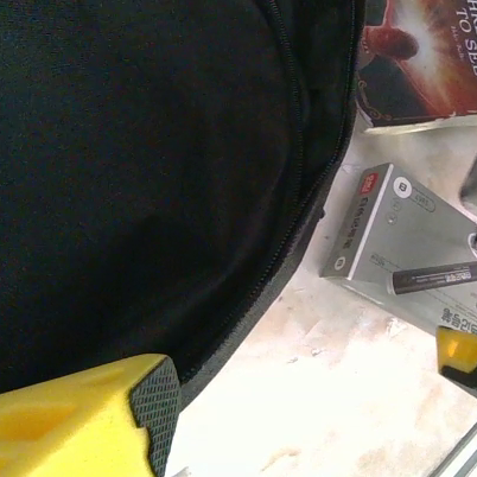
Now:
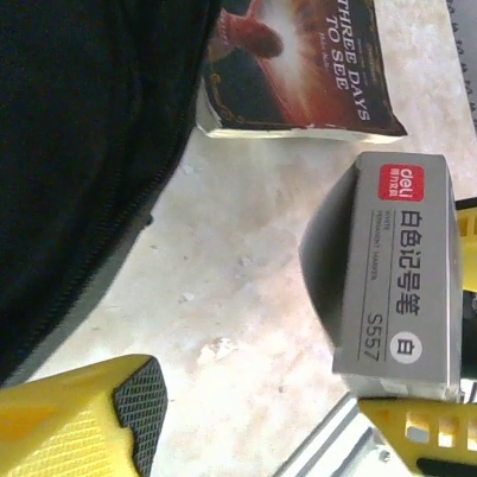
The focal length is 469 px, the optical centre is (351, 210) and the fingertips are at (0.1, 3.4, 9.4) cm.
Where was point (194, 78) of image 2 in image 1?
[349, 79]
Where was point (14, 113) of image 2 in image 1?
[218, 129]
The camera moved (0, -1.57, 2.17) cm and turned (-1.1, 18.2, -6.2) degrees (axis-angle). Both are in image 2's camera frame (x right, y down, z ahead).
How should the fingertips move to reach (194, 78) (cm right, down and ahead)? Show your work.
In image 1: (349, 79)
Lens distortion: small
Without the rotation = (349, 79) rotated by (1.1, -18.2, 6.2) degrees = (210, 55)
Parallax in y = 55 − 78 = -23 px
Pixels from centre = 55 − 210 = -155 px
Depth = (focal length × move down − pixels from centre × move ahead) ÷ parallax = (469 × (-1.57) − (-155) × 2.17) ÷ (-23) = (-736.33 − (-336.35)) ÷ (-23) = -399.98 ÷ (-23) = 17.4 cm
Right of the camera = (x − centre x) × depth ÷ focal length = (194 − 351) × 17.4 ÷ 469 = -5.8 cm
Down from the camera = (y − centre y) × depth ÷ focal length = (78 − 210) × 17.4 ÷ 469 = -4.9 cm
Offset = (right, down, depth) − fingertips = (-5.8, -4.9, 17.4) − (0.1, 3.4, 9.4) = (-5.9, -8.3, 8.0) cm
If I closed now, would that point be between the fingertips? no
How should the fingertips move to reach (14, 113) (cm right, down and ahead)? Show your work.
In image 1: (218, 129)
Lens distortion: small, but there's too little parallax to triangulate reliably
Depth by eye ≈ 17.3 cm
Right of the camera ≈ -12.6 cm
Down from the camera ≈ -3.6 cm
Offset = (right, down, depth) − fingertips = (-12.6, -3.6, 17.3) − (0.1, 3.4, 9.4) = (-12.7, -7.0, 7.9) cm
If I closed now, would that point be between the fingertips? no
